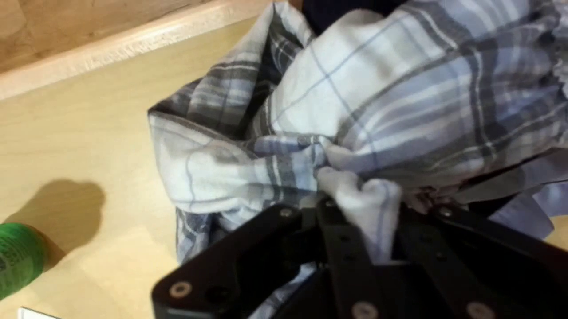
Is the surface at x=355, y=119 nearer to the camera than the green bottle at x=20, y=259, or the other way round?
the surface at x=355, y=119
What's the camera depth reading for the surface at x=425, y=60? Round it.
about 6 inches
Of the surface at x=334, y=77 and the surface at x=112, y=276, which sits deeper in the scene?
the surface at x=112, y=276
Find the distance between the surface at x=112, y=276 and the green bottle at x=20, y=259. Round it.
about 3 inches
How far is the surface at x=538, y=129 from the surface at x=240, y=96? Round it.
about 6 inches
